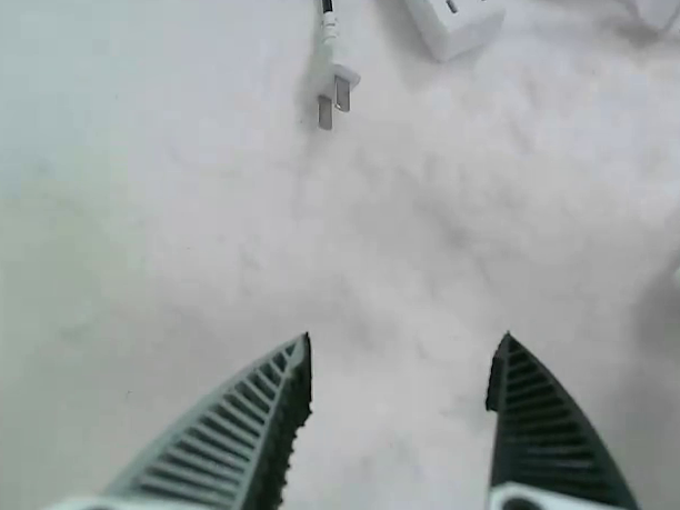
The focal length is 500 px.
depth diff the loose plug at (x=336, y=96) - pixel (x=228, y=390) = 90mm
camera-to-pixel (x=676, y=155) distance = 189mm
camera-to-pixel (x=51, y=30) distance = 230mm
